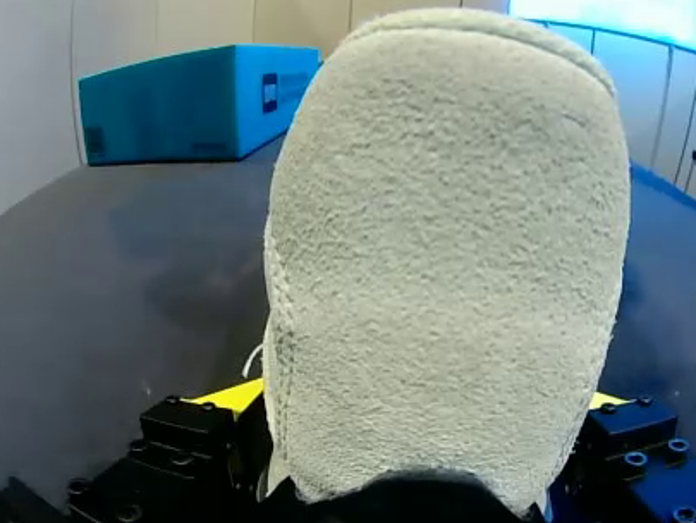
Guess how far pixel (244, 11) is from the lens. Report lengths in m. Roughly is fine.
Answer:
2.15
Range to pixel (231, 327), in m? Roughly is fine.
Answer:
0.17
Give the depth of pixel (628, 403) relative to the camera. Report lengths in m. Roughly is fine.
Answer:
0.06
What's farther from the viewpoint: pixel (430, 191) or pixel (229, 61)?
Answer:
pixel (229, 61)
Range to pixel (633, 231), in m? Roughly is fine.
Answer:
0.26
